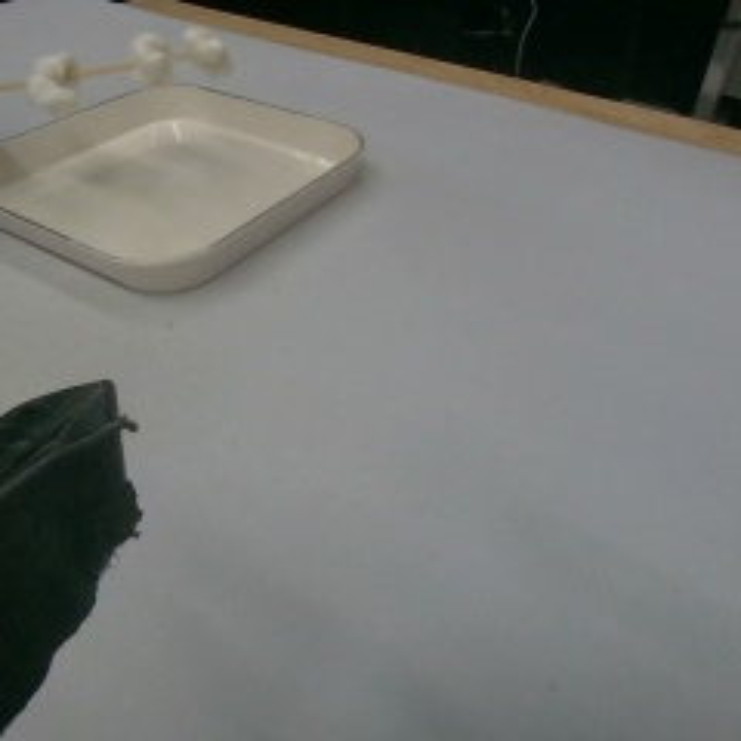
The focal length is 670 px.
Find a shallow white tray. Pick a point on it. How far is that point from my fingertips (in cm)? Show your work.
Where the fingertips would meet: at (434, 409), depth ≈ 11.2 cm
Shallow white tray: at (149, 186), depth ≈ 32.4 cm
Forward = object depth - fingertip depth = 32.4 - 11.2 = 21.2 cm
Right of the fingertips ≈ -12.1 cm
Down from the fingertips ≈ -9.5 cm
Distance = sqrt(forward^2 + right^2 + down^2) = sqrt(21.2^2 + (-12.1)^2 + (-9.5)^2) = 26.2 cm
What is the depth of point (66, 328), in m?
0.244
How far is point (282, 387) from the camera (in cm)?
22.3
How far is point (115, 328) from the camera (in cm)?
24.5
